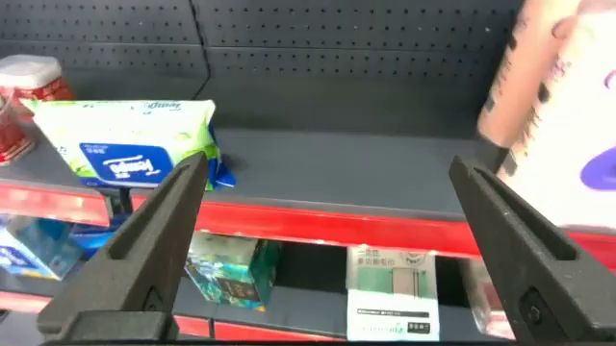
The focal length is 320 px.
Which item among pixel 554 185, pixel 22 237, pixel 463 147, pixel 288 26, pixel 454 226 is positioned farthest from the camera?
pixel 22 237

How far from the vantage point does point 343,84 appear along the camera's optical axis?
0.522 meters

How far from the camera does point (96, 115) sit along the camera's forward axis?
0.307m

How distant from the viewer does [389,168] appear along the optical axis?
38.3cm

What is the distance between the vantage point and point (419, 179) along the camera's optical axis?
369 mm

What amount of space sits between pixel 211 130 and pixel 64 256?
59.3 cm

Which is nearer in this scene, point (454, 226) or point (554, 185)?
point (554, 185)

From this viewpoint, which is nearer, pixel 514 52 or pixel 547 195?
pixel 547 195

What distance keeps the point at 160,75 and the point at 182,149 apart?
33.2cm

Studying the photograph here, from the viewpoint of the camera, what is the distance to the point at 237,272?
0.530 meters

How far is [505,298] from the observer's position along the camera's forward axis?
98 mm

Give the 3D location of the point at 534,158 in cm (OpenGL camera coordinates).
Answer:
(19.3, 1.7, -26.9)

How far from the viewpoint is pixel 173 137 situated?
0.310 meters

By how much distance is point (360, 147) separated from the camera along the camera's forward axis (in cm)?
41.2

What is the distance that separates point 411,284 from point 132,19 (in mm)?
680

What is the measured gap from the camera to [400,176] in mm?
373

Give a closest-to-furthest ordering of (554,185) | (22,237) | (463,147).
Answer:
(554,185) → (463,147) → (22,237)

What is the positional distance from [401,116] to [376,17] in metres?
0.156

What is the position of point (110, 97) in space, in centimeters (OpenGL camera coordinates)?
(-32.6, 13.2, -51.9)

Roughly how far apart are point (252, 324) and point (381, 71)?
1.717ft

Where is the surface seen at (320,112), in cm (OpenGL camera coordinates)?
(1.9, 9.6, -47.0)
